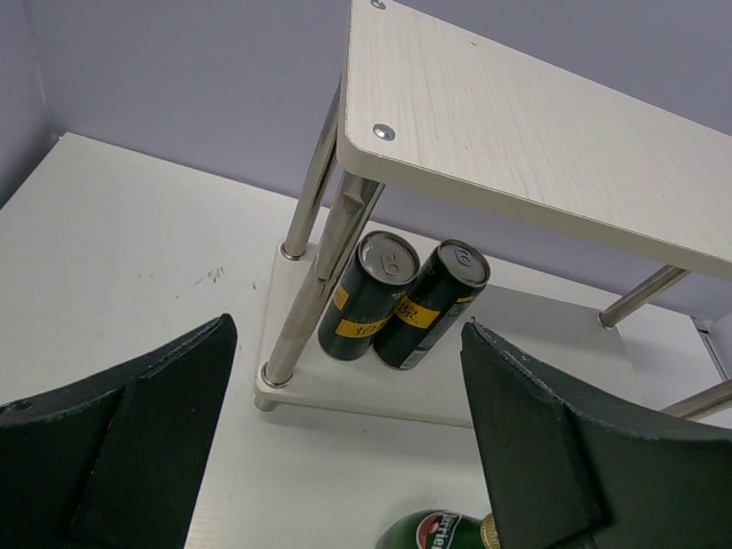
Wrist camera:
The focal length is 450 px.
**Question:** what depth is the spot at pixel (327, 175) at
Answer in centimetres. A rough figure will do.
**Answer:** 43

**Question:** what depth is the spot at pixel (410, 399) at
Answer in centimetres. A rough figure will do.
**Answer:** 46

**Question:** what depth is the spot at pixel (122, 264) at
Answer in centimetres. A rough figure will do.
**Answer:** 51

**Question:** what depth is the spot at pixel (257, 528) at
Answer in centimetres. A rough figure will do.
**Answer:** 40

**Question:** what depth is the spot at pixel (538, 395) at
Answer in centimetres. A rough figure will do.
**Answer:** 9

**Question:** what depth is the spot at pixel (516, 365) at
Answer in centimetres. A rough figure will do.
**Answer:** 10

